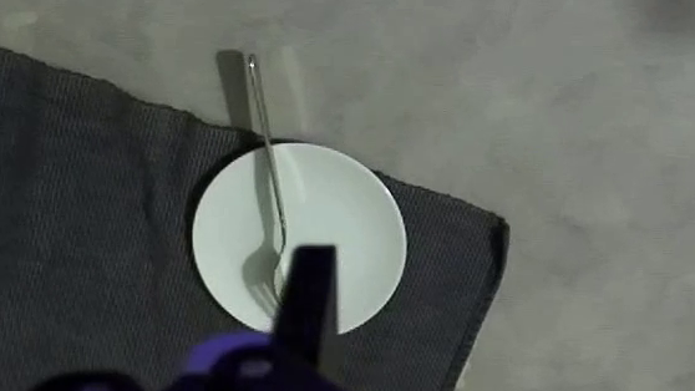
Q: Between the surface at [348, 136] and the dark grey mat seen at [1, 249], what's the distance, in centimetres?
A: approx. 24.8 cm
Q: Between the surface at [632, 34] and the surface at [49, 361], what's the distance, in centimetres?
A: approx. 45.8 cm
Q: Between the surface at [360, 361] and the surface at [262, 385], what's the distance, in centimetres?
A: approx. 55.2 cm
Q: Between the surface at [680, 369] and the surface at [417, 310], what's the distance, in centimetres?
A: approx. 19.8 cm
